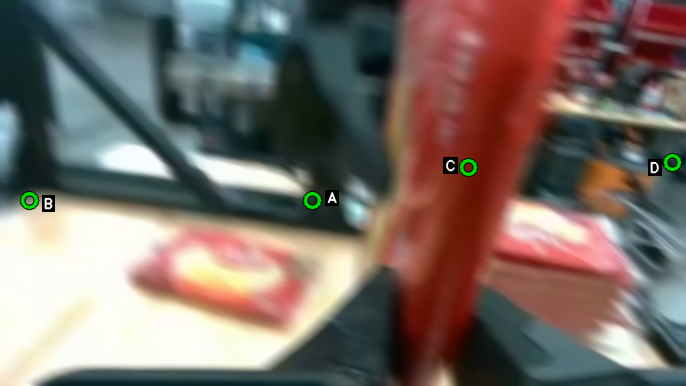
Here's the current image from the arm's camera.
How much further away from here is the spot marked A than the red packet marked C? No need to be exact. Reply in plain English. How much farther the spot marked A is than the red packet marked C from the camera: 0.48 m.
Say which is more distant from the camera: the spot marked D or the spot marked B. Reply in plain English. As for the spot marked D and the spot marked B, the farther away is the spot marked D.
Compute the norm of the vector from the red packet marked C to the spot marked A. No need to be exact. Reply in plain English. A string stretched from the red packet marked C to the spot marked A would measure 0.48 m.
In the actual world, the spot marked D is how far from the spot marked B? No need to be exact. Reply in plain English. Going straight from the spot marked D to the spot marked B covers 3.46 m.
